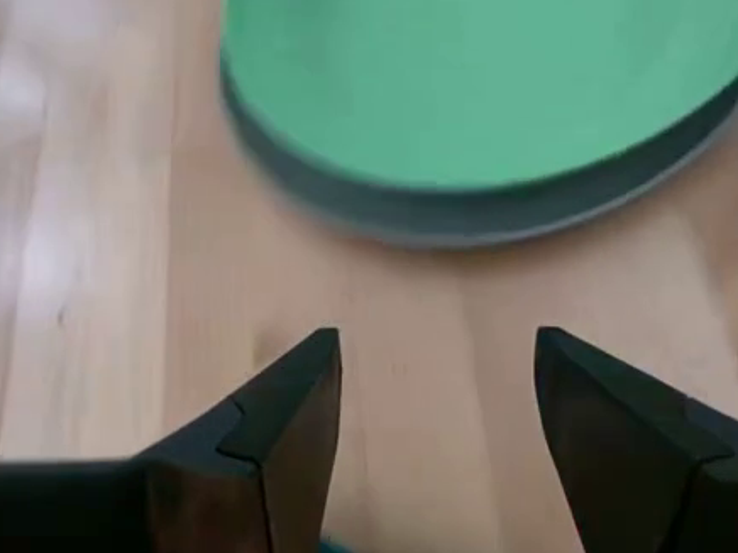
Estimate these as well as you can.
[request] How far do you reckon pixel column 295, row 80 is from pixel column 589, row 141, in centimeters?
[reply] 14.0 cm
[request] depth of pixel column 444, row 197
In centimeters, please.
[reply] 21.8 cm
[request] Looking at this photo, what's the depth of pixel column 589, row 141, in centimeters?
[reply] 20.4 cm
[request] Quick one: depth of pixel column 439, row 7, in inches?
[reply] 10.6 in
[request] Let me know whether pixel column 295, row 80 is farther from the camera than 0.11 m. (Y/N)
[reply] Y
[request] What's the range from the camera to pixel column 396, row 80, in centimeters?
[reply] 25.8 cm
